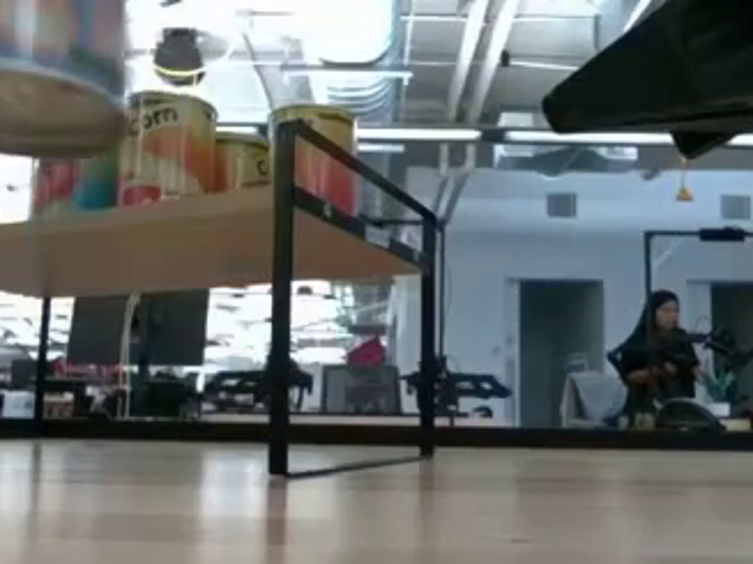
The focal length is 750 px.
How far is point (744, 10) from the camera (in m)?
0.208
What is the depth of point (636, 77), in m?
0.211
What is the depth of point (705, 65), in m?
0.206
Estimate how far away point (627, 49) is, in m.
0.211
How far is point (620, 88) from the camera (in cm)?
21.2
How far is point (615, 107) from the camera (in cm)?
21.3
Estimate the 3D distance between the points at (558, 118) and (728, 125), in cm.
6.4
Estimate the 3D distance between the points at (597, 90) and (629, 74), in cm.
0.9
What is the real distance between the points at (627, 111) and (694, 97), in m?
0.018
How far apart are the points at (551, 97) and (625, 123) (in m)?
0.026
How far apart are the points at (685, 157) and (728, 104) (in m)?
0.082
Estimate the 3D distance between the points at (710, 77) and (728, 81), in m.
0.005
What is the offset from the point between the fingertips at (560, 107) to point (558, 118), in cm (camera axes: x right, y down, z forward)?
0.0, 0.3, 0.2
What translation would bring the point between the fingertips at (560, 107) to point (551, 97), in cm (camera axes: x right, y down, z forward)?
-0.2, -0.3, 0.2
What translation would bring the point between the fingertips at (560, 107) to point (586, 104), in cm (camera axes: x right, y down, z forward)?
0.5, 0.1, -0.7
